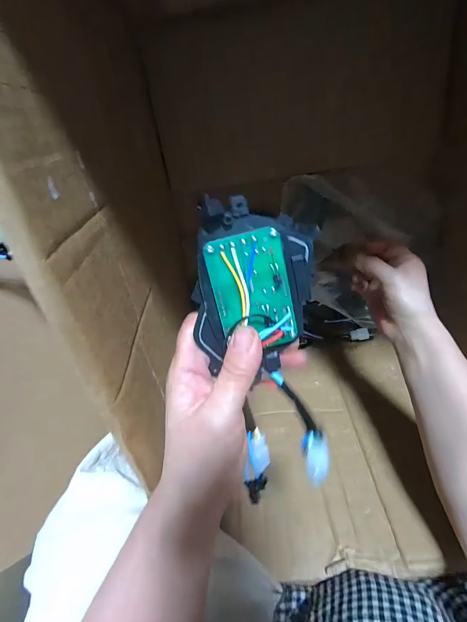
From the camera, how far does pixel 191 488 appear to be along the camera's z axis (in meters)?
0.19

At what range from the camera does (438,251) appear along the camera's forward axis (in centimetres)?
46.9

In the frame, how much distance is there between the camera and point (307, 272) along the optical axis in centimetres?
21.5

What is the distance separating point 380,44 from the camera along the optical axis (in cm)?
46.3

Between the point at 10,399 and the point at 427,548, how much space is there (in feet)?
1.45

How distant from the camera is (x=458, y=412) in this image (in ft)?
1.01

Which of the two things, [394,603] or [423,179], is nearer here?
[394,603]

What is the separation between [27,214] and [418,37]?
55.9cm

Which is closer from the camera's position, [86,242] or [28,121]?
[28,121]

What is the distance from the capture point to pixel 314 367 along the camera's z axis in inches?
22.24

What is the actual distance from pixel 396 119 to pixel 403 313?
33.0 centimetres

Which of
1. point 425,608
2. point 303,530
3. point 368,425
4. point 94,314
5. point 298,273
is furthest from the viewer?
point 368,425

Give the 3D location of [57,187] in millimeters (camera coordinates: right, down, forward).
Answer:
(-92, -64, 168)

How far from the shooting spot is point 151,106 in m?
0.45

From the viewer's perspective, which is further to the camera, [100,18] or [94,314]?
[100,18]

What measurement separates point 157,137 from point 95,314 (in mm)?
389

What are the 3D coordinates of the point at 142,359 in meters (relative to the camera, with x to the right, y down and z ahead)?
(-0.074, 0.039, 0.261)

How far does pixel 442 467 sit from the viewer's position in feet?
1.02

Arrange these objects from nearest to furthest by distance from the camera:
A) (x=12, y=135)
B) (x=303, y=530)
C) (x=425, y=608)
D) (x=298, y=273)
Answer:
(x=12, y=135), (x=298, y=273), (x=425, y=608), (x=303, y=530)

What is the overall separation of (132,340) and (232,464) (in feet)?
0.39

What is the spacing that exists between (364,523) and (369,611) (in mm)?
101

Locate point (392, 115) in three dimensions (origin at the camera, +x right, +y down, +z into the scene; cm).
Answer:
(24.1, -29.7, 49.0)

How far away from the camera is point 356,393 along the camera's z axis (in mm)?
506
